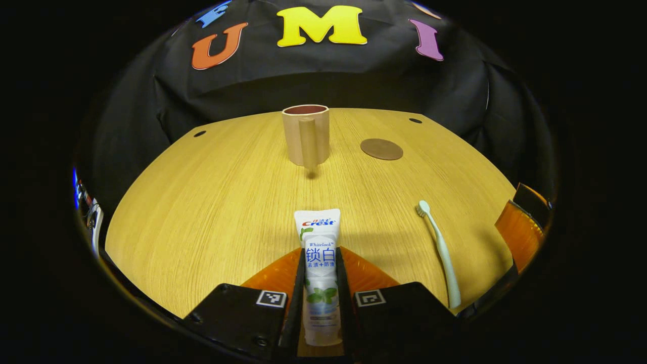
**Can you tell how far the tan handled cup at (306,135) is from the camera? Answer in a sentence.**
In camera coordinates, the tan handled cup at (306,135) has a depth of 21.8 centimeters.

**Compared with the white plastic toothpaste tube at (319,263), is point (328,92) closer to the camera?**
no

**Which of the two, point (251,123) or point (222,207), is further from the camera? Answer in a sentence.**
When point (251,123) and point (222,207) are compared by camera distance, the farther is point (251,123).

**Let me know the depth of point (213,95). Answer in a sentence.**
Along the camera's viewing axis, point (213,95) is 47.5 centimeters out.

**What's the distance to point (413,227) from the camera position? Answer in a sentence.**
From the viewpoint of this photo, point (413,227) is 17.6 centimeters away.

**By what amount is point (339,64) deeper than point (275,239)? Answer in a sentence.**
The depth gap between point (275,239) and the farther point (339,64) is 27.9 centimeters.

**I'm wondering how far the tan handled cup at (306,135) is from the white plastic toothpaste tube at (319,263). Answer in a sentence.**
distance from the white plastic toothpaste tube at (319,263) to the tan handled cup at (306,135) is roughly 18.2 centimeters

